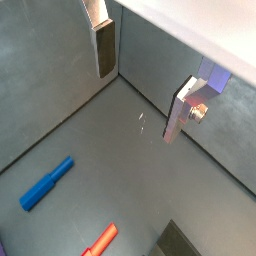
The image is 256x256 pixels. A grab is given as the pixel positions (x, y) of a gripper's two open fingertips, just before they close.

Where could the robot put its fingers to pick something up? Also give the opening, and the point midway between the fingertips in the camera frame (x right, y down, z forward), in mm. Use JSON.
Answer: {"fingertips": [[41, 169], [60, 198]], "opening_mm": 65, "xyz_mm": [-141, 78, 296]}

